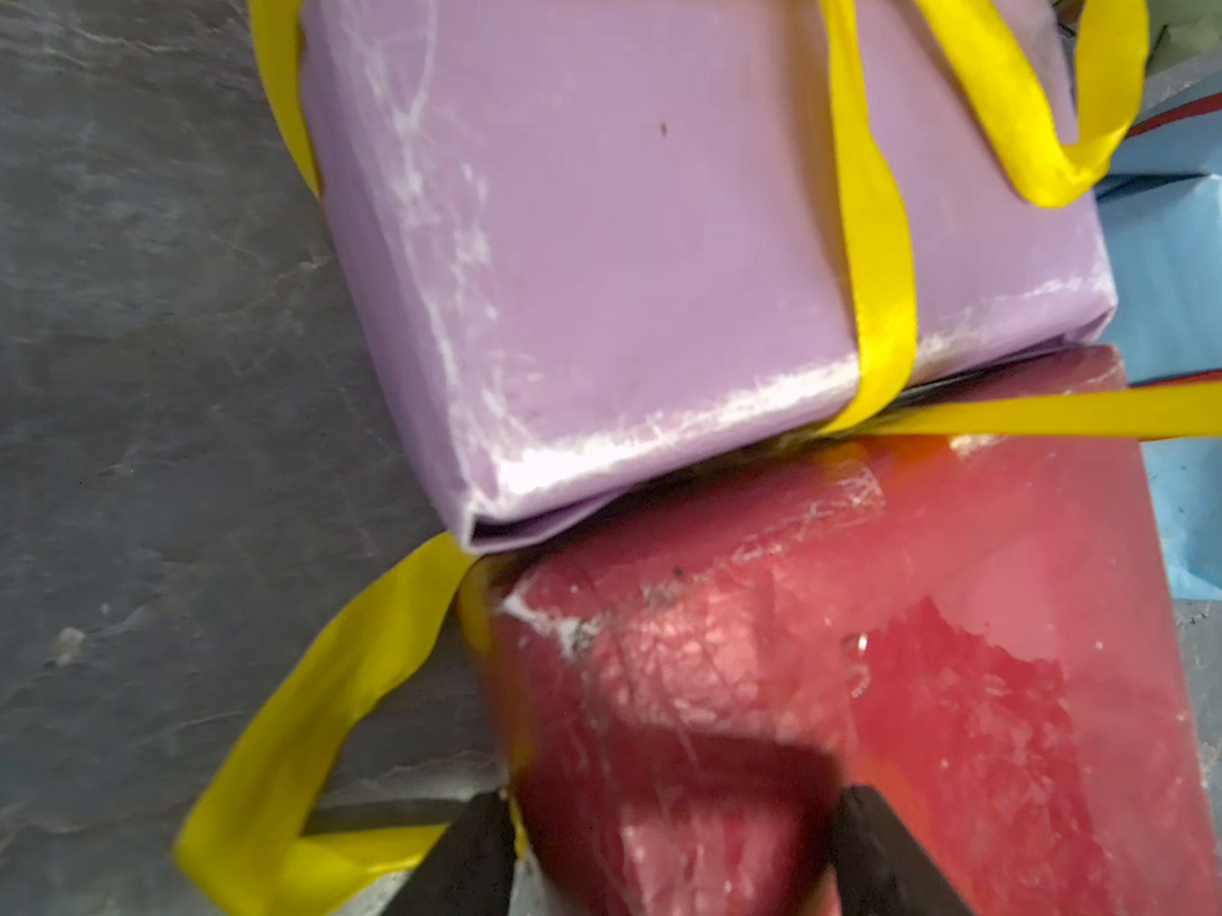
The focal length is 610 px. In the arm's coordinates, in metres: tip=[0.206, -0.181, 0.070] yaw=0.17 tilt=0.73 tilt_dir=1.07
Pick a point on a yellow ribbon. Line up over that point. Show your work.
Yellow ribbon: at (274, 876)
Where the gripper would land: (657, 826)
Gap right in the image ≈ -0.053 m
Gap up in the image ≈ -0.019 m
Image right, in the arm's axes = (cos(yaw), sin(yaw)) = (cos(0.17), sin(0.17)) = (0.986, 0.169)
Image up, in the arm's axes = (-sin(yaw), cos(yaw)) = (-0.169, 0.986)
Move = gap right × image right + gap up × image up = -0.053 × (0.986, 0.169) + (-0.019) × (-0.169, 0.986) = (-0.049, -0.028) m
New position = tip + move = (0.206, -0.181) + (-0.049, -0.028) = (0.157, -0.209) m
Length of the move = √((-0.049)² + (-0.028)²) = 0.056 m
Lined up to begin with (within 0.02 m)? 0.056 ≥ 0.02, so no
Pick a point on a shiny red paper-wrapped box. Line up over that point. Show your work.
Shiny red paper-wrapped box: at (887, 613)
Where the gripper would land: (657, 826)
Gap right in the image ≈ 0.032 m
Gap up in the image ≈ 0.031 m
Image right, in the arm's axes = (cos(yaw), sin(yaw)) = (cos(0.17), sin(0.17)) = (0.986, 0.169)
Image up, in the arm's axes = (-sin(yaw), cos(yaw)) = (-0.169, 0.986)
Move = gap right × image right + gap up × image up = 0.032 × (0.986, 0.169) + 0.031 × (-0.169, 0.986) = (0.026, 0.036) m
New position = tip + move = (0.206, -0.181) + (0.026, 0.036) = (0.232, -0.145) m
Length of the move = √(0.026² + 0.036²) = 0.044 m
Lined up to begin with (within 0.02 m)? 0.044 ≥ 0.02, so no
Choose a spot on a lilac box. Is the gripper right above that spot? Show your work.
Lilac box: at (569, 128)
Where the gripper would land: (657, 826)
Gap right in the image ≈ -0.022 m
Gap up in the image ≈ 0.090 m
Image right, in the arm's axes = (cos(yaw), sin(yaw)) = (cos(0.17), sin(0.17)) = (0.986, 0.169)
Image up, in the arm's axes = (-sin(yaw), cos(yaw)) = (-0.169, 0.986)
Move = gap right × image right + gap up × image up = -0.022 × (0.986, 0.169) + 0.090 × (-0.169, 0.986) = (-0.037, 0.085) m
New position = tip + move = (0.206, -0.181) + (-0.037, 0.085) = (0.169, -0.096) m
Length of the move = √((-0.037)² + 0.085²) = 0.093 m
Lined up (within 0.02 m)? 0.093 ≥ 0.02, so no
